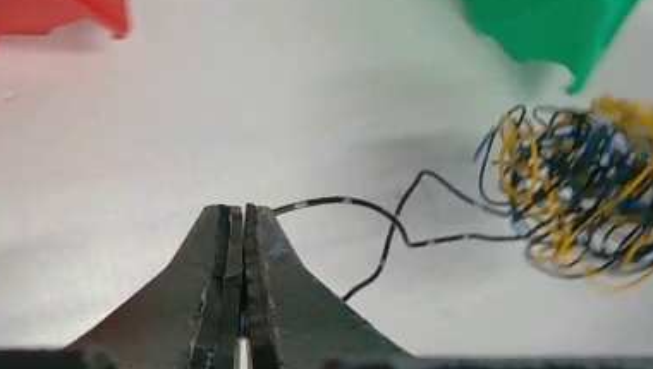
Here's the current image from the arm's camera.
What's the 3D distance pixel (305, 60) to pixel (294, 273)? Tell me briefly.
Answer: Just about 257 millimetres.
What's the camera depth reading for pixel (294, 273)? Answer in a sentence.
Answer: Its depth is about 104 millimetres.
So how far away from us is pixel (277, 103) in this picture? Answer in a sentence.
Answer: It's roughly 340 millimetres from the lens.
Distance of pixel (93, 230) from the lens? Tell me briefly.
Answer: 288 millimetres from the camera.
